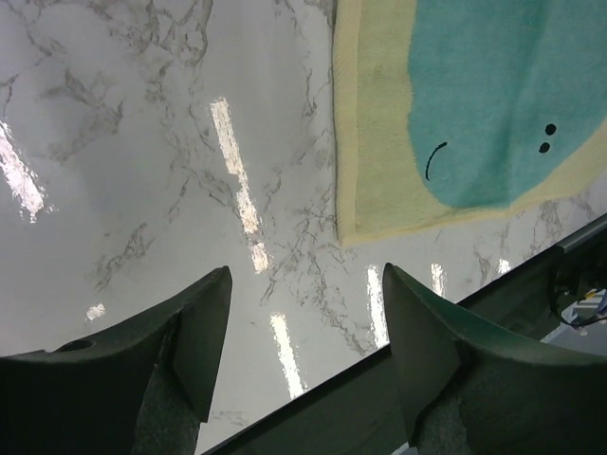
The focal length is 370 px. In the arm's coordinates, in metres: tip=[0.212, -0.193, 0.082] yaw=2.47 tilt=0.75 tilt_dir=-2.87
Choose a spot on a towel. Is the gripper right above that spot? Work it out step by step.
Towel: at (470, 101)
Spot straight below the gripper: (243, 228)
Offset right in the picture ≈ 0.176 m
Offset up in the picture ≈ 0.071 m
Picture right, in the arm's axes = (cos(yaw), sin(yaw)) = (cos(2.47), sin(2.47)) = (-0.783, 0.622)
Picture up, in the arm's axes = (-sin(yaw), cos(yaw)) = (-0.622, -0.783)
Move = offset right × picture right + offset up × picture up = 0.176 × (-0.783, 0.622) + 0.071 × (-0.622, -0.783) = (-0.182, 0.054) m
Target = tip + move = (0.212, -0.193) + (-0.182, 0.054) = (0.030, -0.139) m
Length of the move = √((-0.182)² + 0.054²) = 0.190 m
Lined up (within 0.02 m)? 0.190 ≥ 0.02, so no
